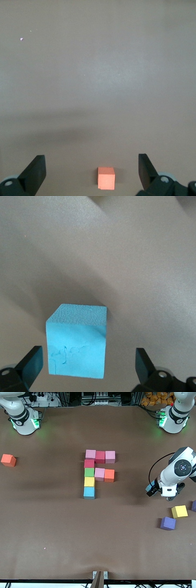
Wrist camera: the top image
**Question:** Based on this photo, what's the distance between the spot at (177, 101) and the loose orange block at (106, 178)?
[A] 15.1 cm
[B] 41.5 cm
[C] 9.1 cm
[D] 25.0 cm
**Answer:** [B] 41.5 cm

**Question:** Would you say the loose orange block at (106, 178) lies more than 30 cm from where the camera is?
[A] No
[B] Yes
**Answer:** [B] Yes

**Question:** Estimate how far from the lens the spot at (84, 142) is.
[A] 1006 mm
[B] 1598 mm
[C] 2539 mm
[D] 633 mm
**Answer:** [D] 633 mm

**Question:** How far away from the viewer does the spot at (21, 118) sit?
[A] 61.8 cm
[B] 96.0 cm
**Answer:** [A] 61.8 cm

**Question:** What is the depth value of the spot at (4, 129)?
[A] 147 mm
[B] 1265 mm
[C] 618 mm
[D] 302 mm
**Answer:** [C] 618 mm

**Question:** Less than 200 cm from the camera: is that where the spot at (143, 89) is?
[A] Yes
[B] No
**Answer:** [A] Yes

